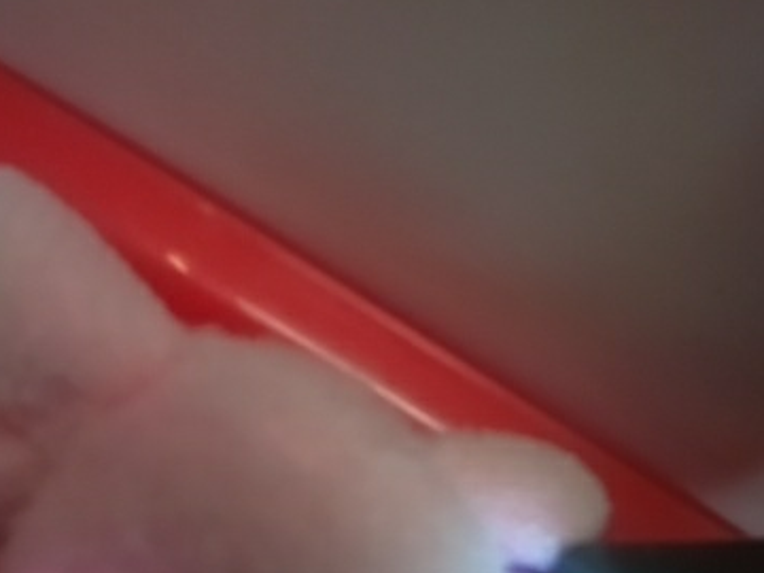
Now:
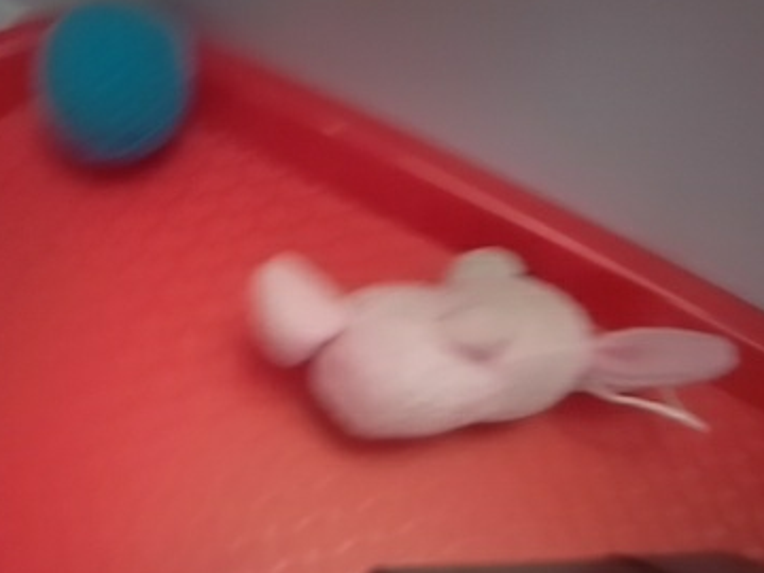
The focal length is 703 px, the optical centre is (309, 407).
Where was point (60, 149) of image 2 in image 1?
out of view
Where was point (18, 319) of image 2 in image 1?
out of view
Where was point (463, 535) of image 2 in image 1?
out of view
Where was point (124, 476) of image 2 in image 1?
out of view
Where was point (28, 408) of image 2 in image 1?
out of view
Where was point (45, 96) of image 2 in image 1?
out of view
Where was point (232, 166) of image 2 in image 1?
out of view
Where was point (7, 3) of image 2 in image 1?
out of view
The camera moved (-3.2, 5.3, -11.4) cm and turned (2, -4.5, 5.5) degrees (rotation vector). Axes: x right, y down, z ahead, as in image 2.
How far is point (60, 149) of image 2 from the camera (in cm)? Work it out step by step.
In image 1: out of view, so can't triangulate
Estimated depth ≈ 20.1 cm
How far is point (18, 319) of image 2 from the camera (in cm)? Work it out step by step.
In image 1: out of view, so can't triangulate
Estimated depth ≈ 18.5 cm
